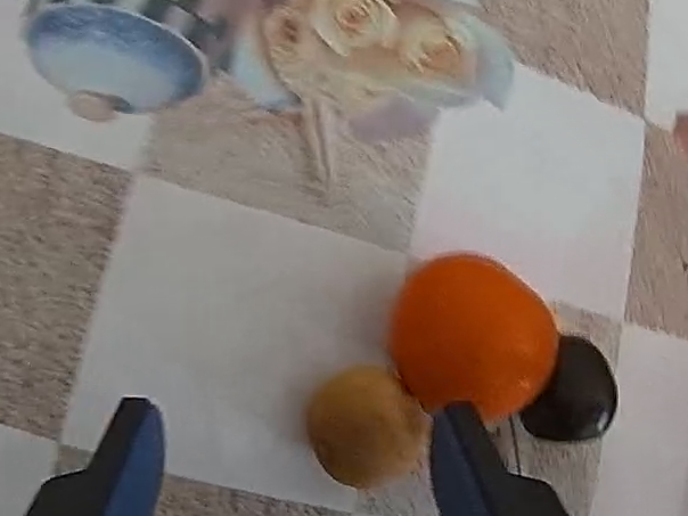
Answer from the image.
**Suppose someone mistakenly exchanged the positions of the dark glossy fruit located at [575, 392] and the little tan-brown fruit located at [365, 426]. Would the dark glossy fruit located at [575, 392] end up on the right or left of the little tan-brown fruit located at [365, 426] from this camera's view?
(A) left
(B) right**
(A) left

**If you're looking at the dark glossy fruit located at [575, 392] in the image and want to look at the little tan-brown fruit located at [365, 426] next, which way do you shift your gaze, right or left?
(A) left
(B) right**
(A) left

